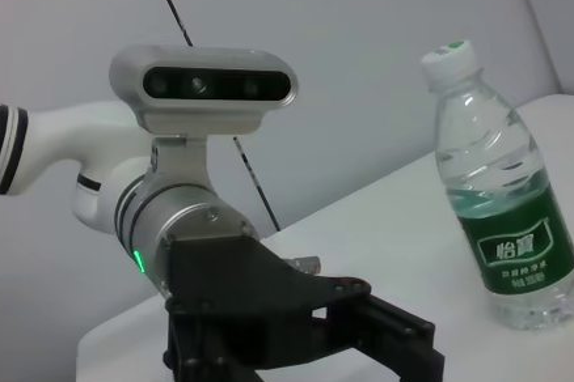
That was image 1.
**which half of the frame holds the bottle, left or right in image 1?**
Right

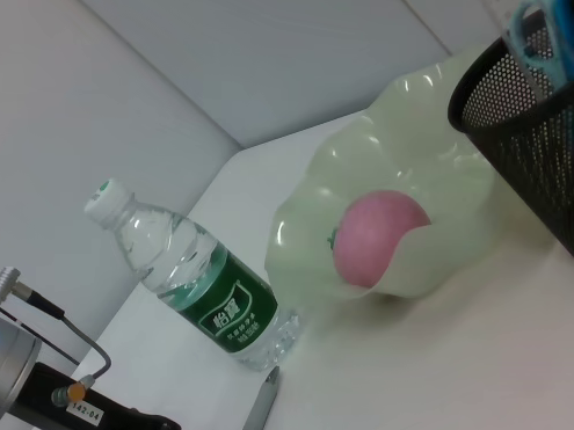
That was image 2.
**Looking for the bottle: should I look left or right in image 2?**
Left

